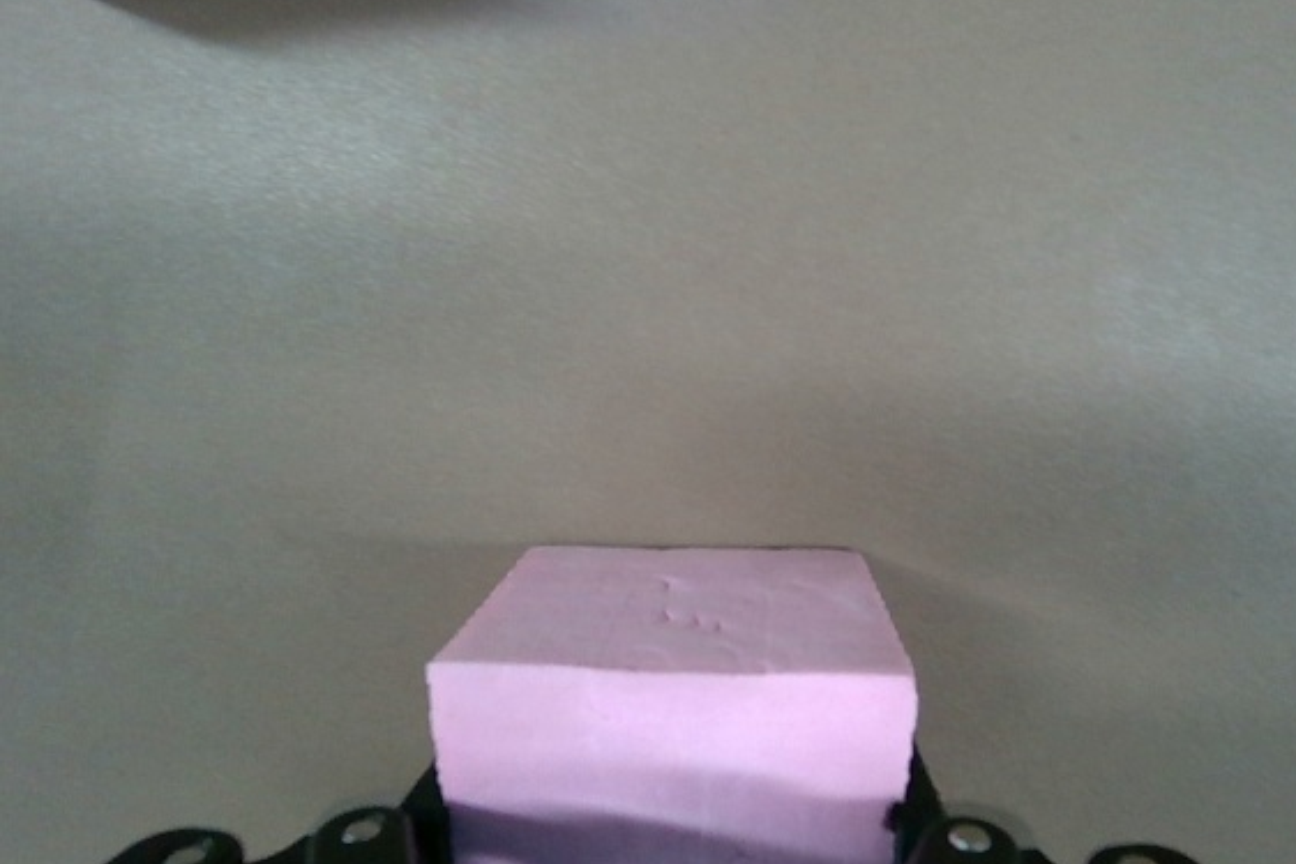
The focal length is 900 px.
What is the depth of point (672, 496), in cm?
16.9
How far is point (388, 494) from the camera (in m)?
0.17
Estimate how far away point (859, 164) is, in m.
0.16
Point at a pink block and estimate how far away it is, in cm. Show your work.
Position in the image: (674, 726)
Edges: (439, 763), (907, 763)
Size in the image = 907 − 439 = 468 px
Actual size ≈ 6.0 cm
Depth = focal length × actual size ÷ size in the image = 900 × 6.0 ÷ 468 = 11.5 cm
